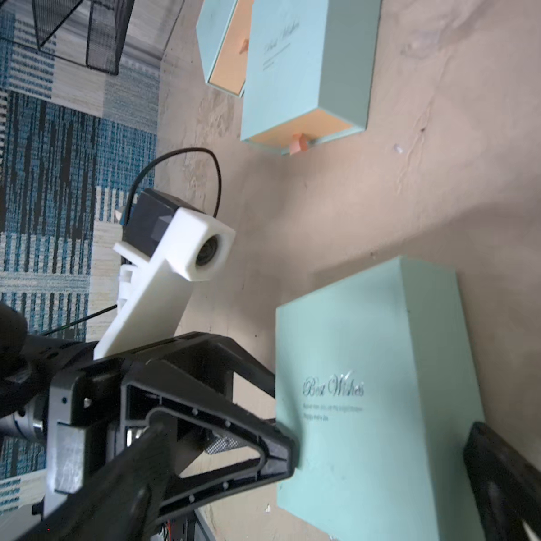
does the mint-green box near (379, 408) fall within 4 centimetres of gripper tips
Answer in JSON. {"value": true}
